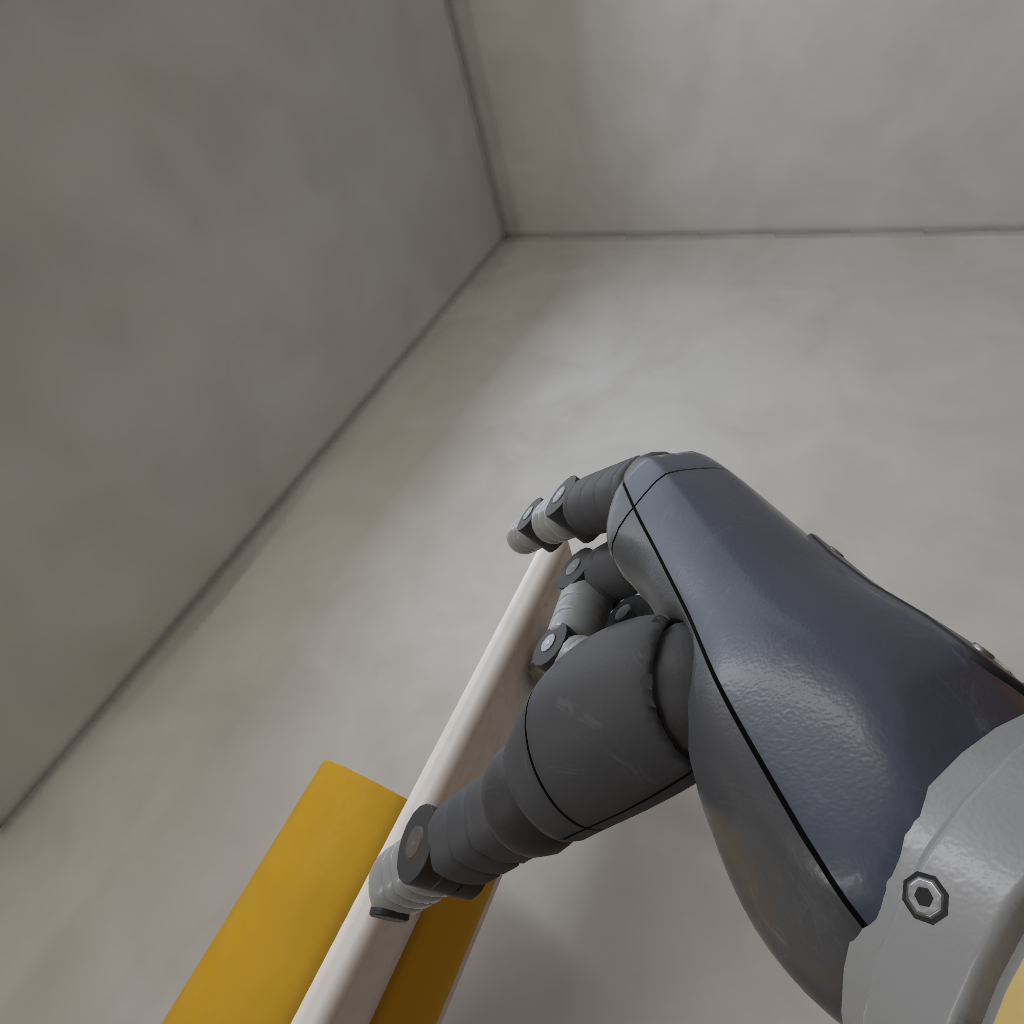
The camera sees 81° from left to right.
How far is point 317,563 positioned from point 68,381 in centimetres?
90.3

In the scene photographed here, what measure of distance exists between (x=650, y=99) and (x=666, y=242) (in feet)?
2.04

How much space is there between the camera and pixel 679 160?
2.77m

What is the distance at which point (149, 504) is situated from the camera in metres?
1.94

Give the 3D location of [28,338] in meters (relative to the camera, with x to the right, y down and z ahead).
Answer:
(-1.274, -0.457, 1.566)

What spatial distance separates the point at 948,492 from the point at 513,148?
258.6 cm

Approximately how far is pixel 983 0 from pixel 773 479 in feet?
5.82

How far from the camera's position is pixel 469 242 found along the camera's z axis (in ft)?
10.45

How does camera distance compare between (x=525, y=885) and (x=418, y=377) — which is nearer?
(x=525, y=885)

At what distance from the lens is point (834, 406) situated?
2034 millimetres

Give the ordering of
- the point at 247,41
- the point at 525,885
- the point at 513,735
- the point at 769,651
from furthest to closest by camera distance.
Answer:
the point at 247,41 → the point at 525,885 → the point at 513,735 → the point at 769,651

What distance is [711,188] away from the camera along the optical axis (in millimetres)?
2798

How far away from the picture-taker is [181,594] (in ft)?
6.89

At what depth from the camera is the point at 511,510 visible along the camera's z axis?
2.07 metres

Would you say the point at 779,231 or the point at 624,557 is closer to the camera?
the point at 624,557

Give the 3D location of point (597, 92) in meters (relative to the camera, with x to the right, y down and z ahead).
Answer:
(0.388, -1.906, 2.701)

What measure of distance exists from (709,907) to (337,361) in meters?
2.27

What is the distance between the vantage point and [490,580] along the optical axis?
1.90 m

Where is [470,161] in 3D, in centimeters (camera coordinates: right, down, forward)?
(-21.3, -180.2, 305.7)

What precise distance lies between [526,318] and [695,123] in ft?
3.62

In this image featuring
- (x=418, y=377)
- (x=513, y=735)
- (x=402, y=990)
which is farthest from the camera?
(x=418, y=377)

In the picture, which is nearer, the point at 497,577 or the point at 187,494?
the point at 497,577

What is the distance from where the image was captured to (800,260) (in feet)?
8.64
